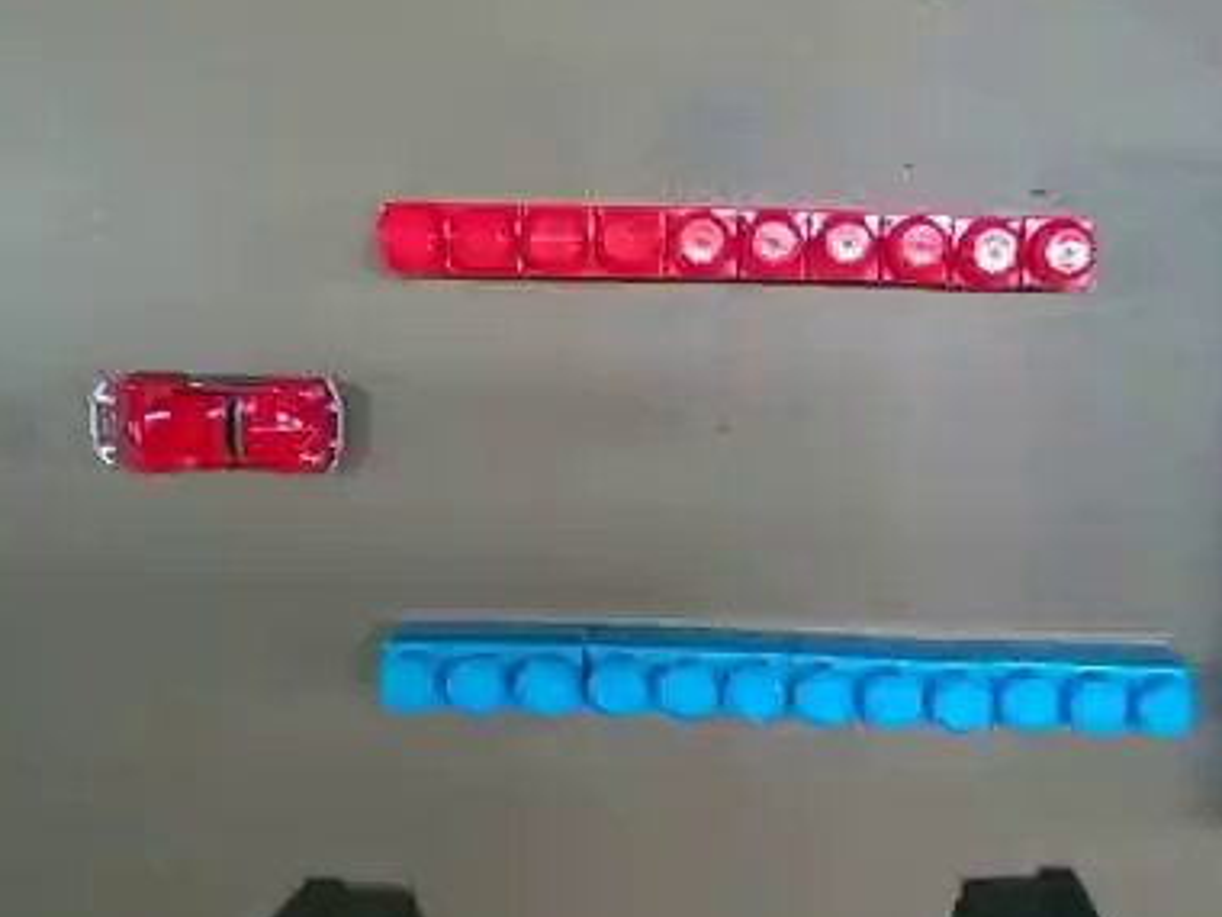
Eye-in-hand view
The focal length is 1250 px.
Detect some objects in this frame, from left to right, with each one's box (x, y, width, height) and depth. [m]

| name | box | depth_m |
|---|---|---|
| red toy car | [90, 373, 254, 100] | 0.556 |
| red toy brick row | [376, 199, 721, 94] | 0.530 |
| blue toy brick row | [379, 624, 817, 113] | 0.564 |

